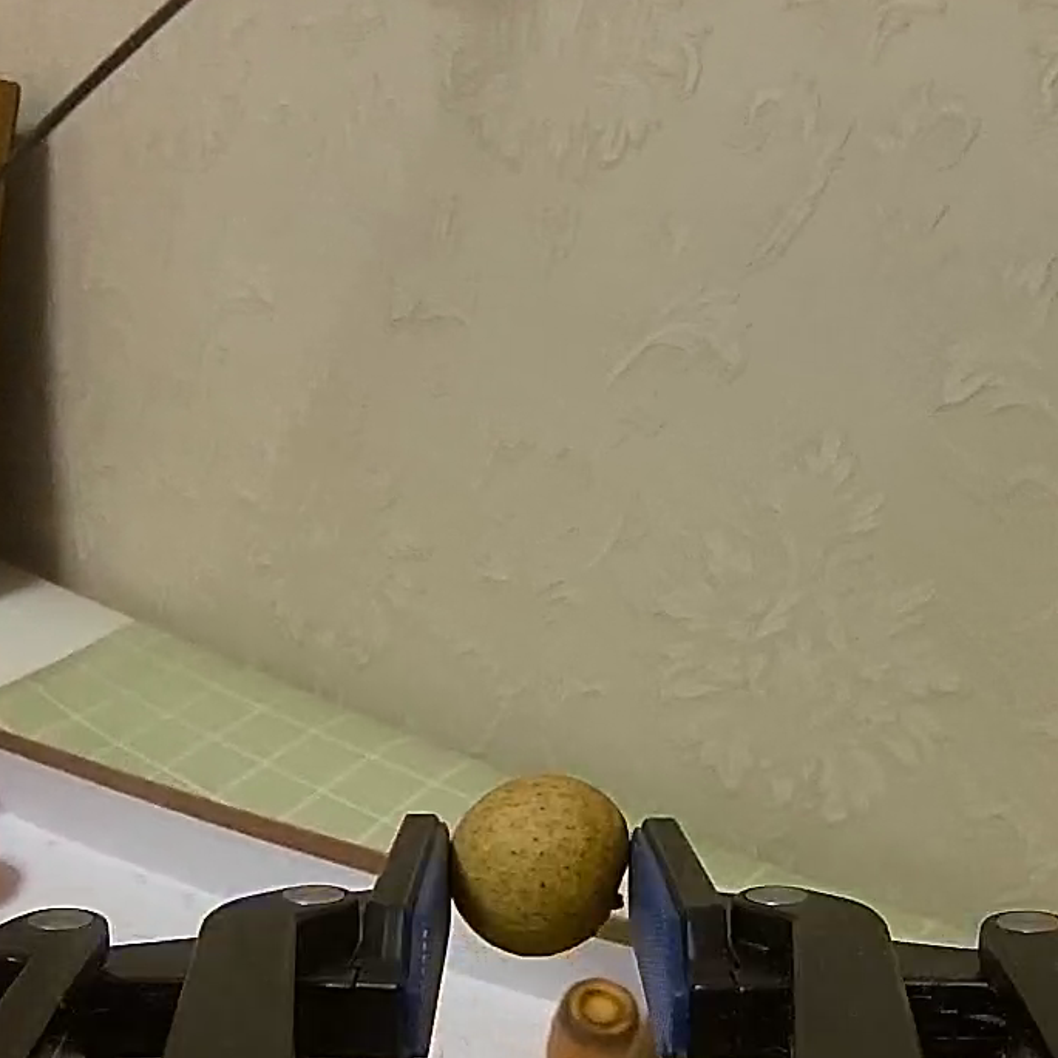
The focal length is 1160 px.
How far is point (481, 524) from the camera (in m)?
0.560
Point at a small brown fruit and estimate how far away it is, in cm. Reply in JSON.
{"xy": [595, 1027], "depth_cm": 35.3}
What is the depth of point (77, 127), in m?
0.665
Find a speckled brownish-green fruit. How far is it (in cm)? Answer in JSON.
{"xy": [539, 851], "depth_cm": 13.3}
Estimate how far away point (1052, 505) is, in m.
0.404
